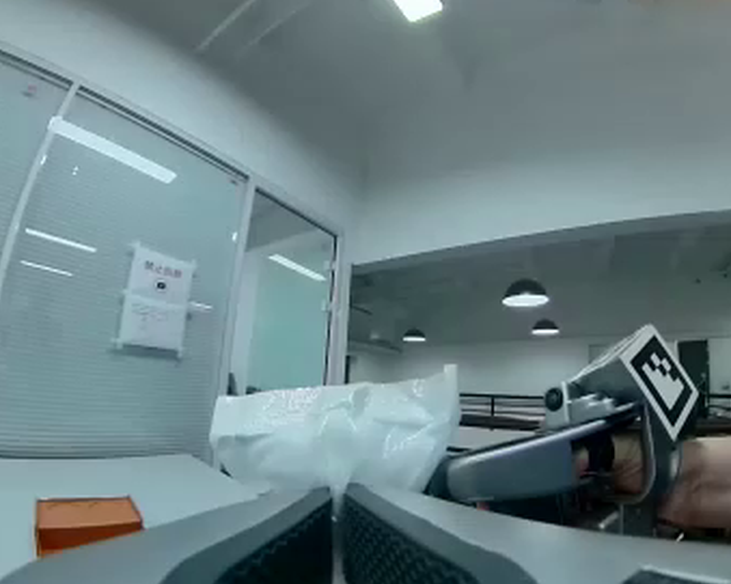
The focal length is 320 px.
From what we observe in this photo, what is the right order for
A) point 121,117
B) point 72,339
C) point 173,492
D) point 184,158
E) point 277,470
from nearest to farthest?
point 277,470 → point 173,492 → point 72,339 → point 121,117 → point 184,158

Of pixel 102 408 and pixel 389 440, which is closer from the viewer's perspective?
pixel 389 440

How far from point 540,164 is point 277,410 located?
2.474 m

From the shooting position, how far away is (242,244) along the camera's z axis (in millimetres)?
1809

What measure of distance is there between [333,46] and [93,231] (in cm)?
213.1

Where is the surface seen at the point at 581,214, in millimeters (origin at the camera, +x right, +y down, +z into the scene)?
(1331, -494, 1828)

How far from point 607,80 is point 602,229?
1162mm

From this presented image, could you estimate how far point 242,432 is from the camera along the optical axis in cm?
11.2

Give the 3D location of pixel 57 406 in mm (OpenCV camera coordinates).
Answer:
(-1208, 432, 915)

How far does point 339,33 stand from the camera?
2.075 m

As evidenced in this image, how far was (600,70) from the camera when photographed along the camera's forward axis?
1903mm

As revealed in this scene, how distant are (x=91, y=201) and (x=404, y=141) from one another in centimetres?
242.6

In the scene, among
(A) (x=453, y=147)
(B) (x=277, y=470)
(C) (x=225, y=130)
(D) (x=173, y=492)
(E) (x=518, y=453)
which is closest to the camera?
(B) (x=277, y=470)

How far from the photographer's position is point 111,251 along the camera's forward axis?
119.7 cm

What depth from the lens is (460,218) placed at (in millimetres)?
2297

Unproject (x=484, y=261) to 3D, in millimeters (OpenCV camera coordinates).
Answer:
(1755, -459, 4727)

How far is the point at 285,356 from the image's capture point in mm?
2079

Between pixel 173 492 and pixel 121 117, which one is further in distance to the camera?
pixel 121 117

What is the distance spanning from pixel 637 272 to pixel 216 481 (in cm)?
610.7

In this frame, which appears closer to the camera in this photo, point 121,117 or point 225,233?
point 121,117

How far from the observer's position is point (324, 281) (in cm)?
250.6

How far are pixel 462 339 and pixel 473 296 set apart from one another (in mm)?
765

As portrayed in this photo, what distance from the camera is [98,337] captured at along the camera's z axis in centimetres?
110.6
